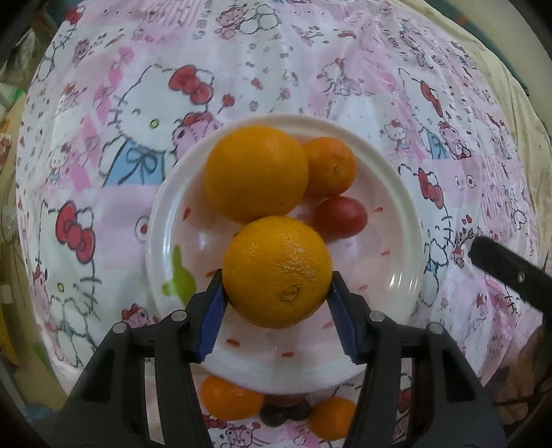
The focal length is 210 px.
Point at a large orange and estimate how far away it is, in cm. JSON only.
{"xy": [276, 265], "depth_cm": 9.2}
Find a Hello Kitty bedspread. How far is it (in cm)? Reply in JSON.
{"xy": [133, 80], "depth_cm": 13.4}
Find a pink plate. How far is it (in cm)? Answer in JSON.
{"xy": [380, 263], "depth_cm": 15.5}
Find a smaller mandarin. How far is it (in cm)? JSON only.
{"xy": [225, 400], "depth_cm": 9.3}
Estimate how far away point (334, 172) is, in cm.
13.6
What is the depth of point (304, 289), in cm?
9.5
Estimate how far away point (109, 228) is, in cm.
11.5
